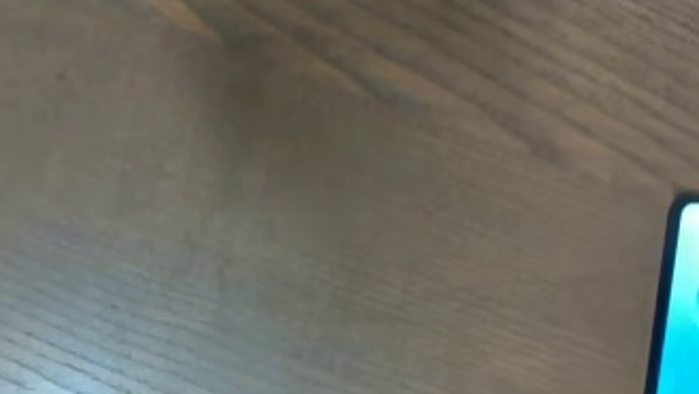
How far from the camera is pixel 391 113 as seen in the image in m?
0.340

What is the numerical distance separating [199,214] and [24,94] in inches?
3.79

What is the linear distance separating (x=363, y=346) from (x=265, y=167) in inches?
3.82

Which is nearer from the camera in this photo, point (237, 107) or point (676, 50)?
point (237, 107)

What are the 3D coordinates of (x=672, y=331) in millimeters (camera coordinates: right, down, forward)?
(159, 67, 356)

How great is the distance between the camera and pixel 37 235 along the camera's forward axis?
0.303m

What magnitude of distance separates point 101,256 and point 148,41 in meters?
0.102

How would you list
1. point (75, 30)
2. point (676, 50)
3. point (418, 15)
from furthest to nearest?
1. point (676, 50)
2. point (418, 15)
3. point (75, 30)

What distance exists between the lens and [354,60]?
1.110 feet

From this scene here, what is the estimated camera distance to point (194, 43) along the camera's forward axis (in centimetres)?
32.3

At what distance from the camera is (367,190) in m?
0.335

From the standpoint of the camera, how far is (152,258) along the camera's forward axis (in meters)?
0.312

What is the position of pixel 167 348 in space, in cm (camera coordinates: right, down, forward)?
(-8.5, 7.0, 31.1)

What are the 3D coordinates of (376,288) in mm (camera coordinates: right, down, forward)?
(12, 44, 333)

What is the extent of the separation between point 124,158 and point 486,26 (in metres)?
0.188

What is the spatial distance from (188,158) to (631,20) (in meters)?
0.235

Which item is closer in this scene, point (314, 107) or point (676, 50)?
point (314, 107)

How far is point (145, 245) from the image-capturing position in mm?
312

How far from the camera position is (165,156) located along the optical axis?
0.317 m

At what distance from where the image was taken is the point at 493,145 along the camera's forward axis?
35.0 cm

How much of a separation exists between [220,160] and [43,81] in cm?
8.8

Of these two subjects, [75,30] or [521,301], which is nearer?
[75,30]

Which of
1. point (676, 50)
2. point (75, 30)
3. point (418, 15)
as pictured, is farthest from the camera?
point (676, 50)
